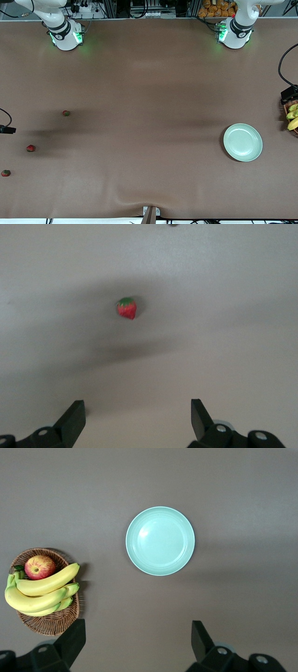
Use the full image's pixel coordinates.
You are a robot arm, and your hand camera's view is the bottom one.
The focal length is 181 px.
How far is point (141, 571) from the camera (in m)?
0.559
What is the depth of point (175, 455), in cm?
50.8
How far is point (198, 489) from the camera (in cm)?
51.9
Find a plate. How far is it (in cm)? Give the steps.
Position in the image: (160, 540)
Edge pixels: (160, 506), (160, 575)
Span in pixels = 575 - 506 = 69 px
Actual span ≈ 20.1 cm
Depth = focal length * actual span / span in pixels = 181 * 20.1 / 69 = 52.7 cm
